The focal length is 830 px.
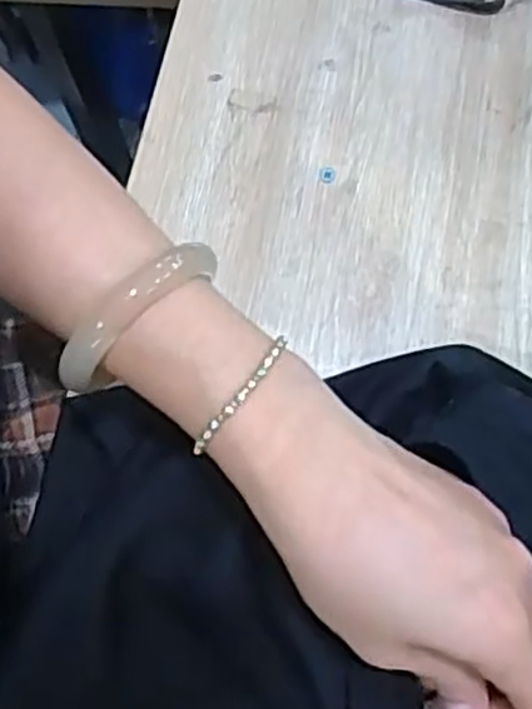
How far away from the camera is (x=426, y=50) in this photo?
0.424 m

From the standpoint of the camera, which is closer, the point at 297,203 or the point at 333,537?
the point at 333,537

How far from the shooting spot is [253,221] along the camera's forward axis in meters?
0.406

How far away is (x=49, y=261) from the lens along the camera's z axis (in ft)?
0.909

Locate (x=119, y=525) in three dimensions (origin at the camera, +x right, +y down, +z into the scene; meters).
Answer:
(-0.059, 0.065, 0.349)

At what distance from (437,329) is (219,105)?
0.159 metres

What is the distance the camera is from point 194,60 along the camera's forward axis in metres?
0.423

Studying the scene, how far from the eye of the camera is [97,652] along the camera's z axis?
1.097ft

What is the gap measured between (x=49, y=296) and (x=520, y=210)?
23.8 cm

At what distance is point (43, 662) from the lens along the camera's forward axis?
332 millimetres

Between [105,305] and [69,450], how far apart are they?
106 millimetres

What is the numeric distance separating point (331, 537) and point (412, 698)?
0.332 feet

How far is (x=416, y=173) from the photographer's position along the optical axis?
0.409 meters

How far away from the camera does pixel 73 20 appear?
772mm

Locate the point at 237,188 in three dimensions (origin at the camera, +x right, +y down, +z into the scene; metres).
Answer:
(-0.015, -0.085, 0.409)

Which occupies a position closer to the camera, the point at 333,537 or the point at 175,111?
the point at 333,537

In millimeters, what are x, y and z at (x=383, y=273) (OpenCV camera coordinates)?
(56, -41, 397)

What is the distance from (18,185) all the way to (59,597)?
16.3 centimetres

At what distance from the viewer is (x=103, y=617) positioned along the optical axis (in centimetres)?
33.9

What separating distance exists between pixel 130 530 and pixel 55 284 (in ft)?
0.377
